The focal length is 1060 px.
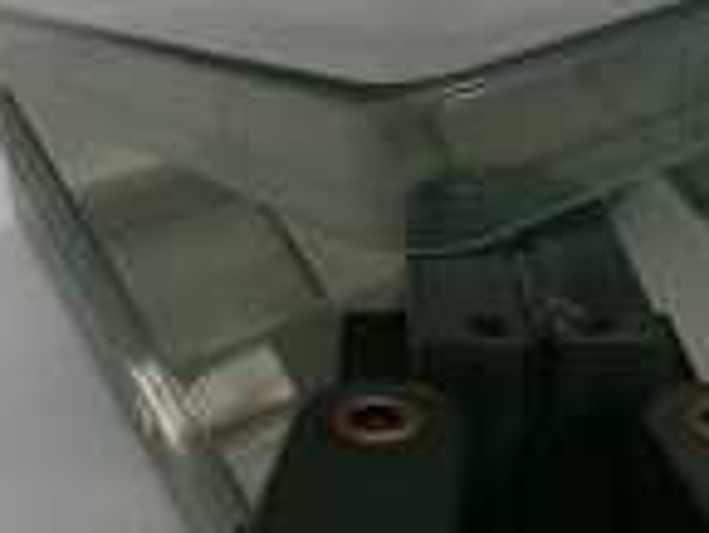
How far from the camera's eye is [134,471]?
18.8 centimetres

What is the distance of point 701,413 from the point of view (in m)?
0.072

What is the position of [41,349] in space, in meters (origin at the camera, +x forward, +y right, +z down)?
(0.197, -0.057, 0.015)

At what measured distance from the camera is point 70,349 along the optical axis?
19.8 cm

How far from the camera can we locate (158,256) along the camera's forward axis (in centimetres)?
21.2

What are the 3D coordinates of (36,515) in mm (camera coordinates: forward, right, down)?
(181, -53, 42)

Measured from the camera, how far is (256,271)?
8.45 inches

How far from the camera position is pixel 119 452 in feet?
0.621

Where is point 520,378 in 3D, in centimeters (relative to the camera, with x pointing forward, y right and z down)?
(8.0, 1.3, 0.9)

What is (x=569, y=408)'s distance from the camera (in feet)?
0.258

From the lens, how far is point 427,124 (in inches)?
2.77

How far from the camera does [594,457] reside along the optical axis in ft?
0.258
